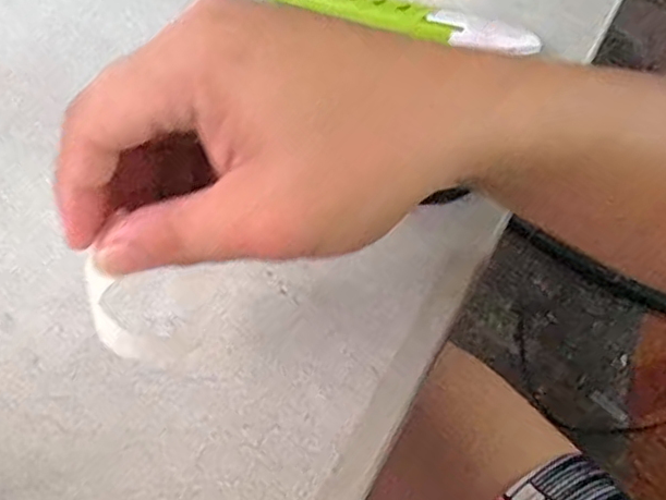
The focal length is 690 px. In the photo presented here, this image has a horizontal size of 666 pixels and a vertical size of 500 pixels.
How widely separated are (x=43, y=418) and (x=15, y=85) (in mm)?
181

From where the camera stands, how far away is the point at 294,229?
0.19 m

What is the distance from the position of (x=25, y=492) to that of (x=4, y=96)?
201 millimetres

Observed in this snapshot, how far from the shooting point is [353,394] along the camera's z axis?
0.29m

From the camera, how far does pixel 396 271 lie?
319 mm

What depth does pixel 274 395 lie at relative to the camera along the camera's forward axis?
286mm

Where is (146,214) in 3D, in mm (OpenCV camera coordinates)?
(-57, -11, 208)

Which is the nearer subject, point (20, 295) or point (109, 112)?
point (109, 112)

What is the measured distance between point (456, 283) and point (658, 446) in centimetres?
90.3

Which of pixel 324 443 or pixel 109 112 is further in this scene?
pixel 324 443

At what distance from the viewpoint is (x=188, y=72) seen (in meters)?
0.18

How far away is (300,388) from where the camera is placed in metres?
0.29

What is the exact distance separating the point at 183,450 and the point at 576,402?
3.270ft

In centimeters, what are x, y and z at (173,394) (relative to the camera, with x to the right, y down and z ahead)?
(-6.5, 5.8, 28.2)

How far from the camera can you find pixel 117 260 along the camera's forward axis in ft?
0.70

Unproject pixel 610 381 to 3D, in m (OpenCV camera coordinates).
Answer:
(0.429, 0.202, 1.106)

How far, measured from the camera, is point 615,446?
1.12m

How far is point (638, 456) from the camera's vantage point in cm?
109.9

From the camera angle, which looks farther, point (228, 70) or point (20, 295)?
point (20, 295)

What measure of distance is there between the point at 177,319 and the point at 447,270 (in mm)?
125

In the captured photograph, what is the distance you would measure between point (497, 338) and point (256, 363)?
3.103ft
